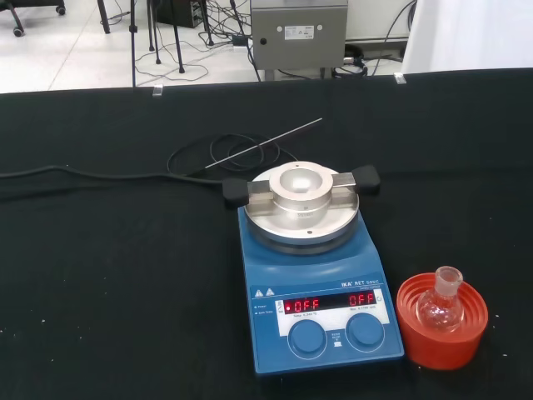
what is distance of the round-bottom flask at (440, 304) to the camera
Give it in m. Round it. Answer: 0.54 meters
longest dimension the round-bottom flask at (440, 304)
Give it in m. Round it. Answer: 0.07 meters
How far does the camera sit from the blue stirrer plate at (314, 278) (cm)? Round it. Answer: 58 centimeters
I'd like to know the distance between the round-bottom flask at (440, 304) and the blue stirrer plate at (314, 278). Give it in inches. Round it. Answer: 5 inches
